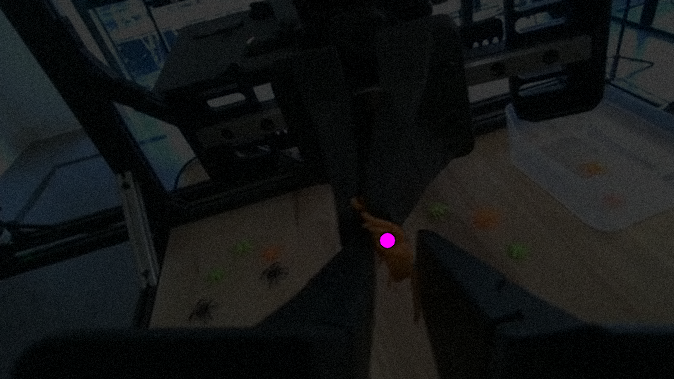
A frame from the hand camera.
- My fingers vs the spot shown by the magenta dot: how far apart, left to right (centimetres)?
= 0.4 left
